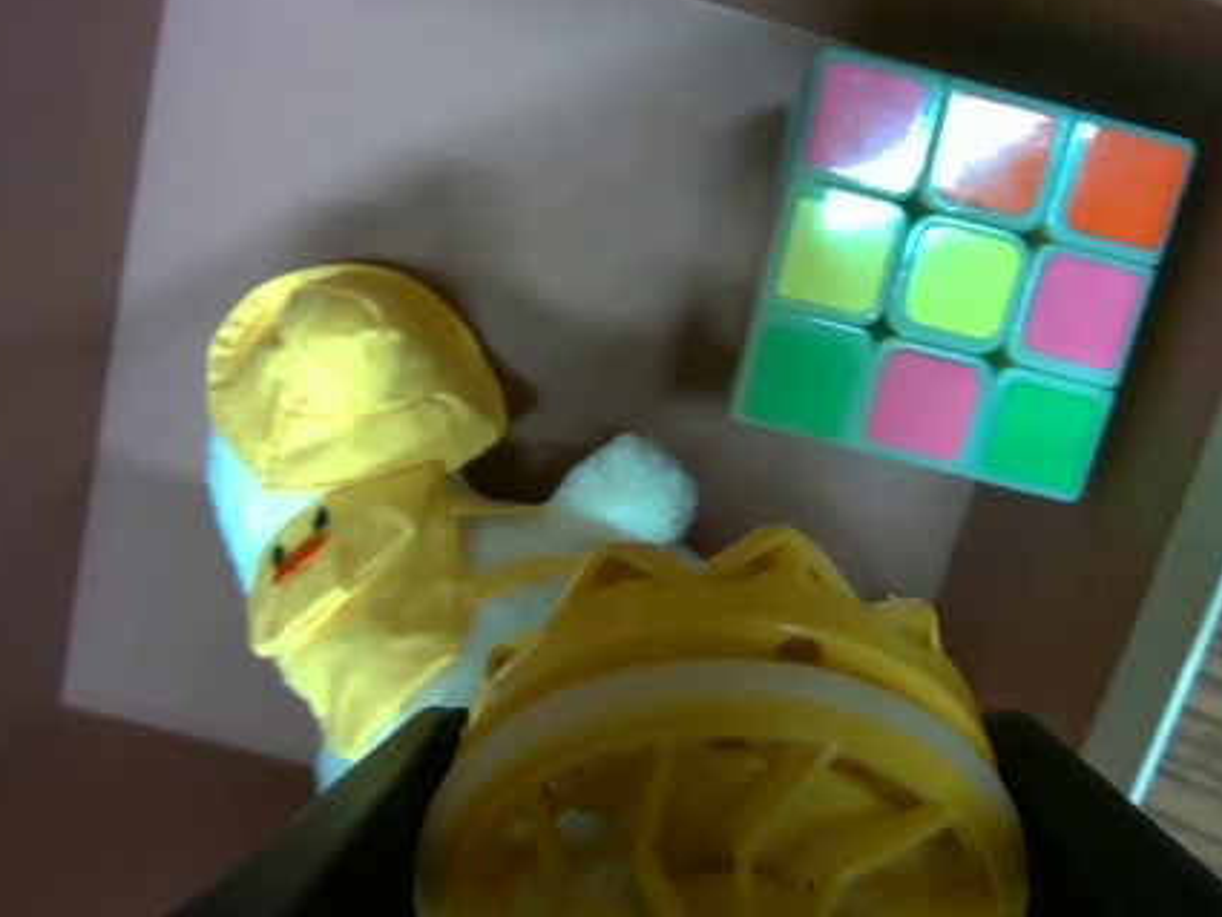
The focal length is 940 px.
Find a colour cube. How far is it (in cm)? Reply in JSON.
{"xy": [981, 199], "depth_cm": 13.7}
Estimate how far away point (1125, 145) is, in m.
0.135
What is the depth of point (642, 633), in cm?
7.6
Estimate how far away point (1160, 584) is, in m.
0.124
